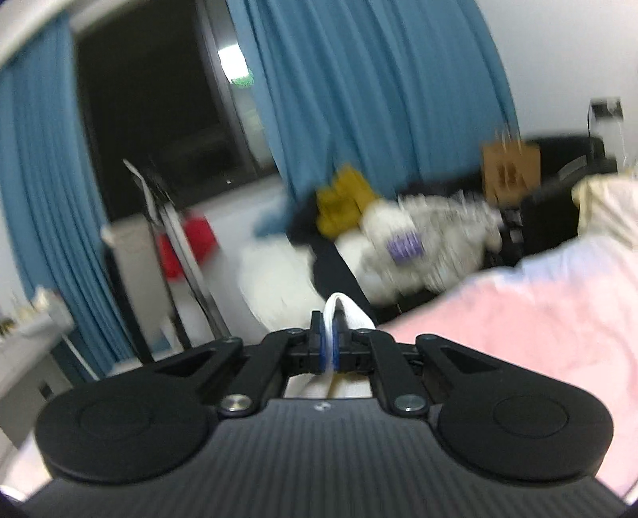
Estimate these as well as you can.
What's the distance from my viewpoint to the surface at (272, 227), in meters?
1.211 meters
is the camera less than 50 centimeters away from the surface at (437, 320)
yes
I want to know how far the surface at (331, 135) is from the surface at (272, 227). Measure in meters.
0.493 meters
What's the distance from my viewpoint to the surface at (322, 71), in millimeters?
1227 millimeters
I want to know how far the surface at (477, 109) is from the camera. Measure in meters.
1.358 meters
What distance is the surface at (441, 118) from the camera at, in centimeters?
134.6 centimeters
